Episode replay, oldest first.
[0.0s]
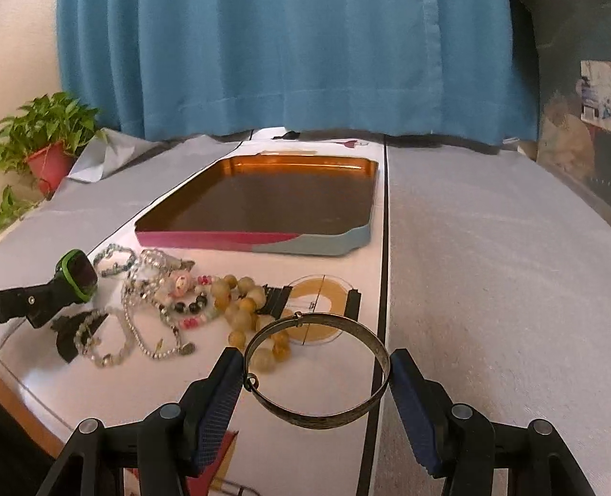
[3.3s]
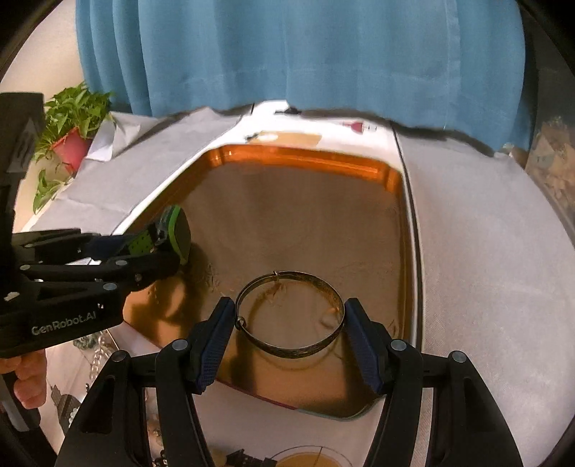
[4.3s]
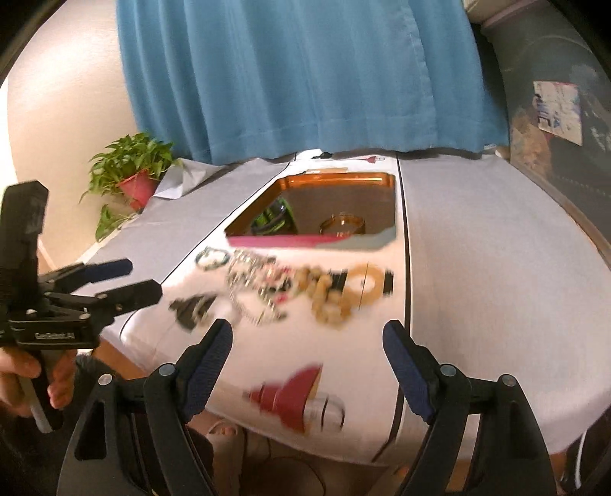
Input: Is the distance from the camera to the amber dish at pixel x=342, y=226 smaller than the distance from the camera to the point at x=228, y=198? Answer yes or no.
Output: yes
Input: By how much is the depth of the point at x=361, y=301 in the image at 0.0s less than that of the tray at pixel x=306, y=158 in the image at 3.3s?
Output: 0.073 metres
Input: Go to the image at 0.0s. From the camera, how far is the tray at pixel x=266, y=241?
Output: 0.234 metres
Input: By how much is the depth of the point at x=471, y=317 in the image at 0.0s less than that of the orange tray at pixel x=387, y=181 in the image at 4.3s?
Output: 0.260 metres
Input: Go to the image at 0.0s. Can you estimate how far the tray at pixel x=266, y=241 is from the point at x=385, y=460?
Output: 0.177 metres
